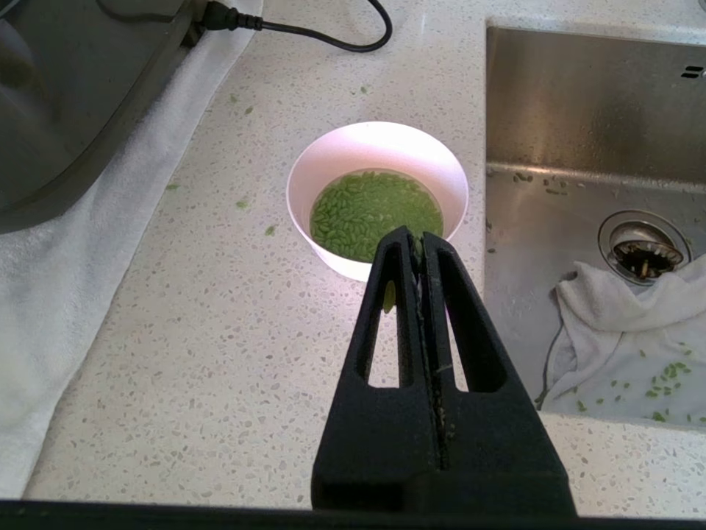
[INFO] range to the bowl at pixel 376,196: 14.0 in.
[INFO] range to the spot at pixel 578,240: 24.2 in.
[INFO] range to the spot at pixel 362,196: 14.0 in.
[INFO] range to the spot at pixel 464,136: 16.3 in.
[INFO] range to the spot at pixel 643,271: 23.0 in.
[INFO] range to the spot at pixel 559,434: 10.8 in.
